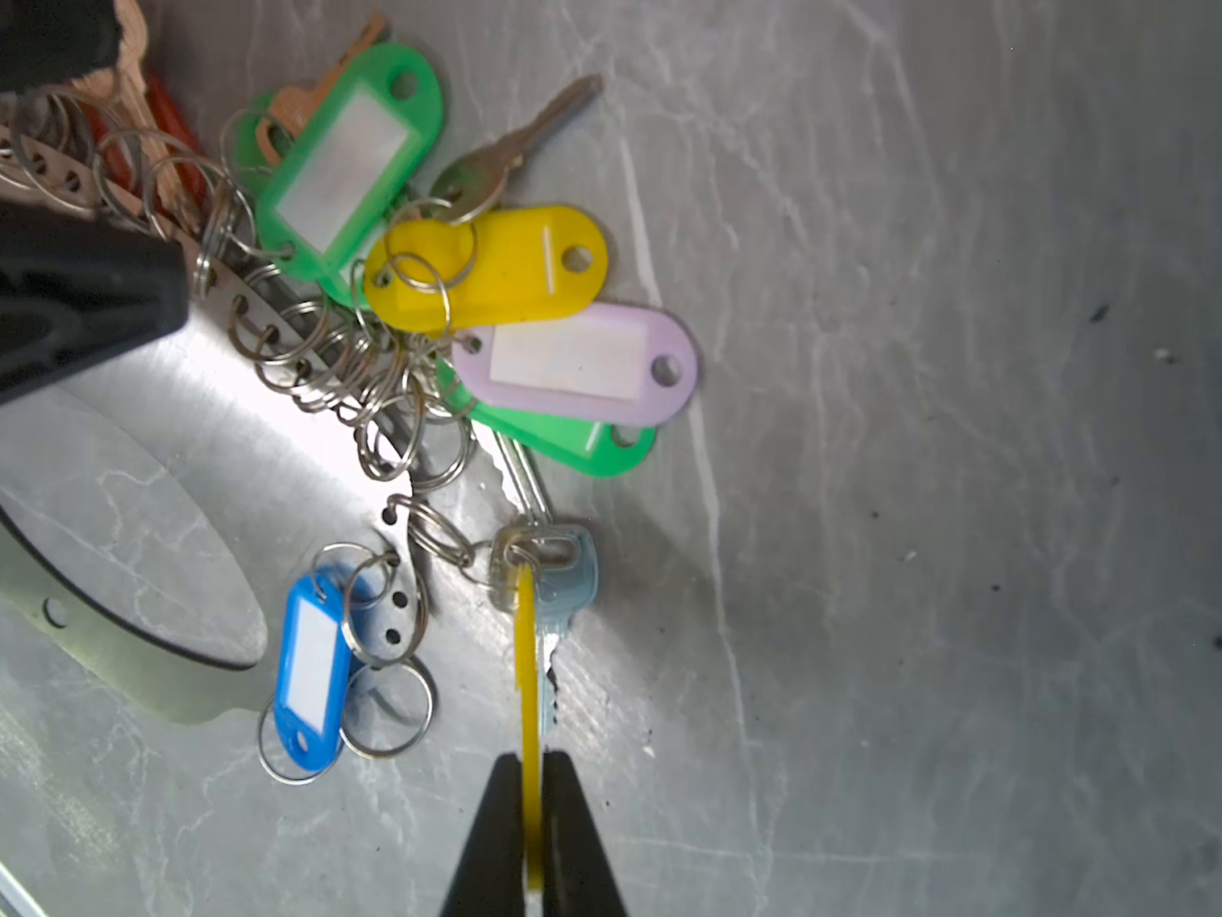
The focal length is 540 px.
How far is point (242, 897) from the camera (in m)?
0.163
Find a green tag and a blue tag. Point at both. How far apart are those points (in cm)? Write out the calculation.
Green tag: at (584, 445), depth ≈ 11.4 cm
Blue tag: at (316, 653), depth ≈ 13.7 cm
Difference in the image plane ≈ 8.1 cm
Depth difference = 13.7 - 11.4 = 2.3 cm
Distance = √(difference in the image plane² + depth difference²) = √(8.1² + 2.3²) = 8.4 cm
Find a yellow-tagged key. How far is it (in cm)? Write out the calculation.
Position in the image: (536, 273)
Edge pixels: (365, 284), (608, 256)
Span in pixels = √((608 - 365)² + (284 - 256)²) = 245 px
Actual span ≈ 4.9 cm
Distance = focal length · actual span / span in pixels = 540 · 4.9 / 245 = 10.8 cm
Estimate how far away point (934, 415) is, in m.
0.105
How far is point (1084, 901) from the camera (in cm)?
11.7
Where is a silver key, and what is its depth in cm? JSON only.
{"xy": [471, 183], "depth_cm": 11.0}
